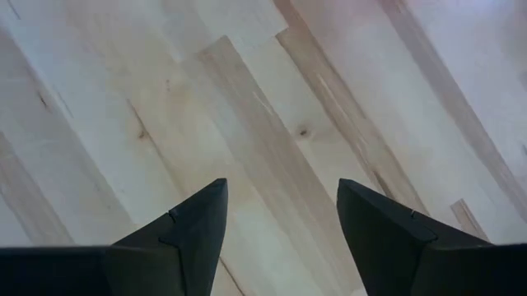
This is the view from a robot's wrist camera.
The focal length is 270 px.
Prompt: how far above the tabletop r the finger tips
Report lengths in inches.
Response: 3.8

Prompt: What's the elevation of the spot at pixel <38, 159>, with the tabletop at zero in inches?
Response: 0.0

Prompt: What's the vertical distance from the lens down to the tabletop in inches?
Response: 8.0

